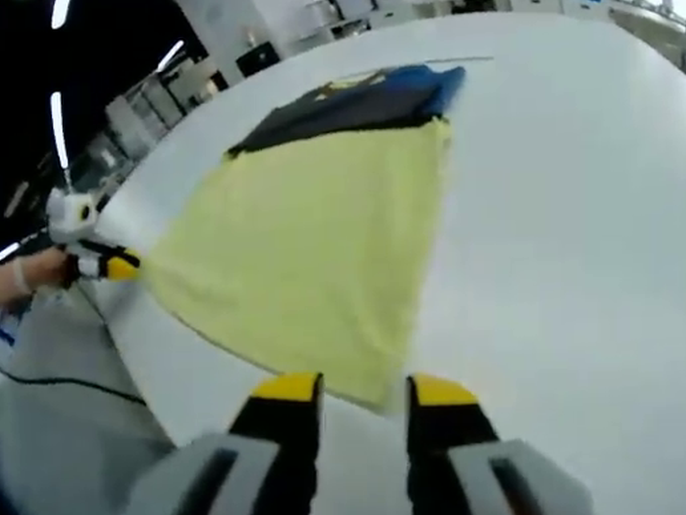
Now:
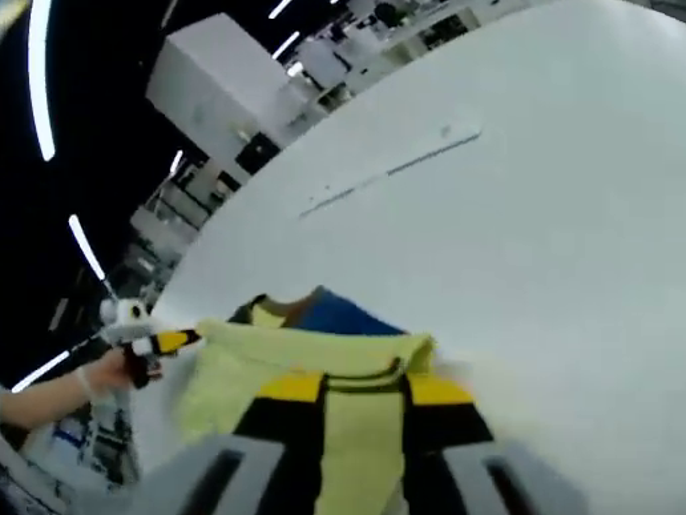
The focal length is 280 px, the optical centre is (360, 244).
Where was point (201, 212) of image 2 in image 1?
[176, 112]
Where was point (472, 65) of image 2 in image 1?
[497, 29]
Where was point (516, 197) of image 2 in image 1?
[511, 80]
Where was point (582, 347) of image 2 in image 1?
[545, 124]
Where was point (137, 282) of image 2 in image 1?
[96, 174]
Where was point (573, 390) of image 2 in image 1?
[542, 134]
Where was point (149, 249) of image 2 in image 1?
[116, 141]
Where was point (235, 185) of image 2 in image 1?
[224, 86]
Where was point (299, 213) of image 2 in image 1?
[336, 78]
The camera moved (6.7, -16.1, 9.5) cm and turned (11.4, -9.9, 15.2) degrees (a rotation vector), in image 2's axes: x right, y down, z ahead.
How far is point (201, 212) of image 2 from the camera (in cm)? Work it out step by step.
Match in image 1: (176, 112)
Lens distortion: too large to triangulate
Depth by eye ≈ 572.4 cm
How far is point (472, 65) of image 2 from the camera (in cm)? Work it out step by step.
Match in image 1: (497, 29)
Lens distortion: too large to triangulate
Depth by eye ≈ 38.6 cm
